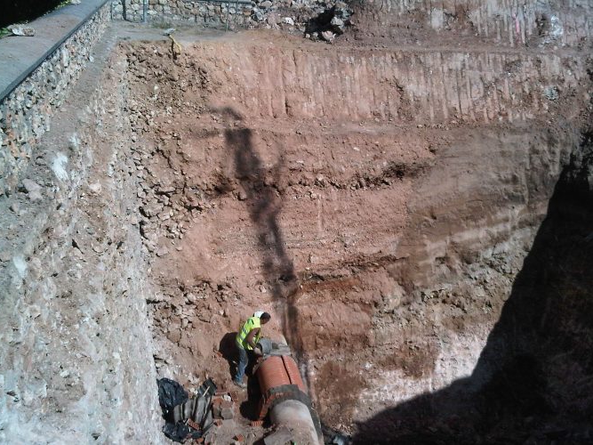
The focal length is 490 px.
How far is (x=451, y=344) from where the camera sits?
363 inches

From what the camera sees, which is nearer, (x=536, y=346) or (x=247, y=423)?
(x=247, y=423)

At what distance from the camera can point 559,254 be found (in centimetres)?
936

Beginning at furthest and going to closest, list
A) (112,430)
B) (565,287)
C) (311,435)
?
(565,287) > (311,435) > (112,430)

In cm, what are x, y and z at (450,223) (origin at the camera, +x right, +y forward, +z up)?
(287, 907, -2)

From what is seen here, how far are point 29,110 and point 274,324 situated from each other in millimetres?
5049

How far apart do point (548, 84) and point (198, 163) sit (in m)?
6.97

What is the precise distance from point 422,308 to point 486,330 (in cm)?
142

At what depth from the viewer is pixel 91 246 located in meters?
5.14

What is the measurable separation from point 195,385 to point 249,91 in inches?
192

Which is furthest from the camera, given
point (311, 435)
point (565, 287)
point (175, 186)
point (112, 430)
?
point (565, 287)

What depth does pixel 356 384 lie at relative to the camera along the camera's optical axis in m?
8.66

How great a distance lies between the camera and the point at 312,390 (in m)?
8.44

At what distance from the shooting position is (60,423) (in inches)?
147

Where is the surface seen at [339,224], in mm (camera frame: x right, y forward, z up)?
(751, 8557, -39)

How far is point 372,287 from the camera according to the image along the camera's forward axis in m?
8.83

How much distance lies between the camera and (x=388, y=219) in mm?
8760

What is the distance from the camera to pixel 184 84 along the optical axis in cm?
802

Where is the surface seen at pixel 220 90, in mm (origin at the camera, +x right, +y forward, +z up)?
(-1283, 8183, 2216)

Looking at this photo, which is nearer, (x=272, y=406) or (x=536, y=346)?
(x=272, y=406)

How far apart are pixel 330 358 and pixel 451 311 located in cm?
254

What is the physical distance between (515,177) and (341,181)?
343cm

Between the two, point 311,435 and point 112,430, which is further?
point 311,435
